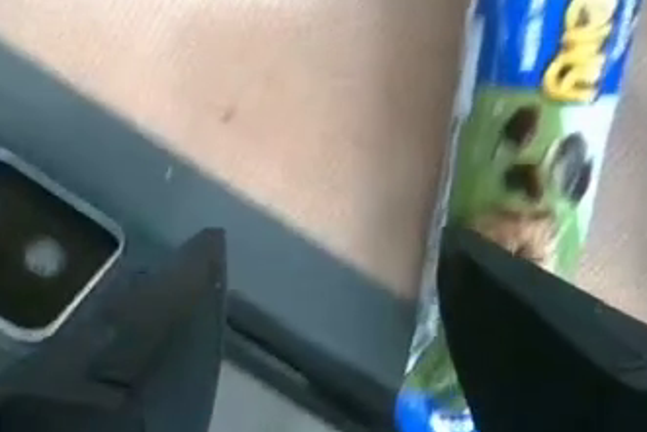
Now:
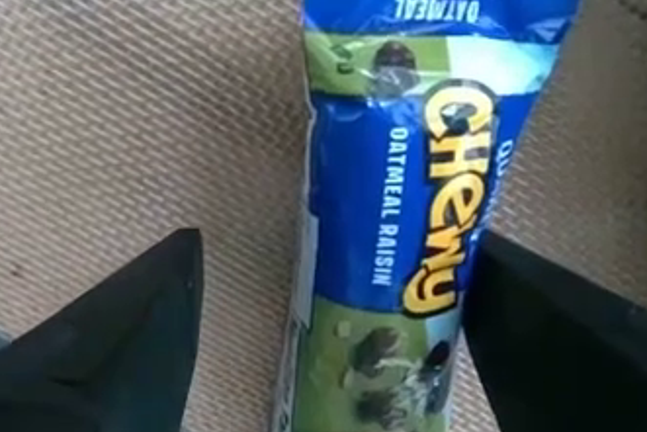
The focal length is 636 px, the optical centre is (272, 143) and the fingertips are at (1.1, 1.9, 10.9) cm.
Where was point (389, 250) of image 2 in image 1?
[535, 42]
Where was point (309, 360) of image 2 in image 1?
[468, 143]
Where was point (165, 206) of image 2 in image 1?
[351, 55]
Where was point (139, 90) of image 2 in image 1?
out of view
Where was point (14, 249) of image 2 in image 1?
[226, 97]
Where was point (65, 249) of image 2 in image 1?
[267, 97]
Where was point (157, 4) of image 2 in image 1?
out of view
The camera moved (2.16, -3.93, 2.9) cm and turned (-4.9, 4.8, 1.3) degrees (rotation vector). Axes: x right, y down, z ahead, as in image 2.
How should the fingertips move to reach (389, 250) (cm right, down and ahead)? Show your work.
Match in image 1: (535, 42)
Lens distortion: small
With the camera's turn undone = (535, 42) rotated by (4.9, -4.8, -1.3) degrees = (476, -16)
Parallax in y = -16 − 250 = -266 px
Pixels from centre = -16 − 143 = -159 px
Depth = (focal length × move down − pixels from centre × move ahead) / parallax = (636 × (-3.93) − (-159) × 2.9) / (-266) = (-2499.48 − (-461.1)) / (-266) = -2038.38 / (-266) = 7.7 cm
Right of the camera = (x − centre x) × depth / focal length = (389 − 272) × 7.7 / 636 = 1.4 cm
Down from the camera = (y − centre y) × depth / focal length = (250 − 143) × 7.7 / 636 = 1.3 cm
Offset = (right, down, depth) − fingertips = (1.4, 1.3, 7.7) − (1.1, 1.9, 10.9) = (0.3, -0.6, -3.2) cm
If I closed now, would that point be between the fingertips? maybe
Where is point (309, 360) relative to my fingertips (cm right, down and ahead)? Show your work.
Match in image 1: (468, 143)
Lens distortion: small
With the camera's turn undone = (468, 143) rotated by (4.9, -4.8, -1.3) degrees = (411, 85)
Parallax in y = 85 − 360 = -275 px
Pixels from centre = 85 − 143 = -58 px
Depth = (focal length × move down − pixels from centre × move ahead) / parallax = (636 × (-3.93) − (-58) × 2.9) / (-275) = (-2499.48 − (-168.2)) / (-275) = -2331.28 / (-275) = 8.5 cm
Right of the camera = (x − centre x) × depth / focal length = (309 − 272) × 8.5 / 636 = 0.5 cm
Down from the camera = (y − centre y) × depth / focal length = (360 − 143) × 8.5 / 636 = 2.9 cm
Offset = (right, down, depth) − fingertips = (0.5, 2.9, 8.5) − (1.1, 1.9, 10.9) = (-0.6, 1.0, -2.4) cm
If I closed now, would that point be between the fingertips? maybe
